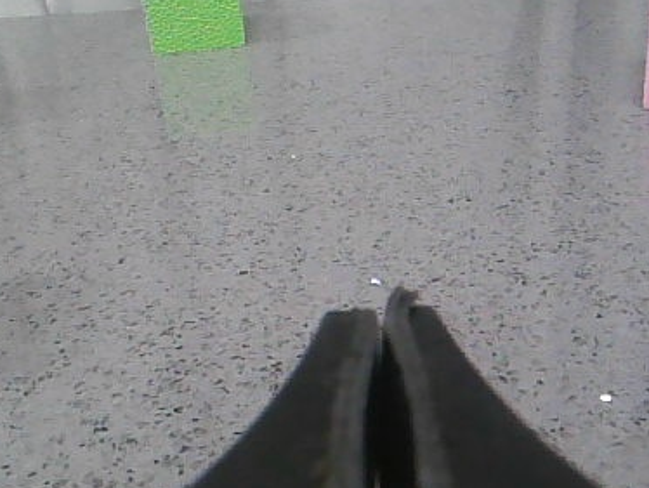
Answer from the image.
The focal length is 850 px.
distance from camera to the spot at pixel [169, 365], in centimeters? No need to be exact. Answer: Approx. 26 cm.
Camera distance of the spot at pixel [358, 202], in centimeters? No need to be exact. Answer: Approx. 34 cm.
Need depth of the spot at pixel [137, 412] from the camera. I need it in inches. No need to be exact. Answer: Approx. 10 in.
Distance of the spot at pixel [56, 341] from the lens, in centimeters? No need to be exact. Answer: Approx. 28 cm.
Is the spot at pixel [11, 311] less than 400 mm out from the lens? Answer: Yes.
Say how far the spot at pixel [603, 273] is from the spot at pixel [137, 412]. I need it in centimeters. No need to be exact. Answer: Approx. 15 cm.
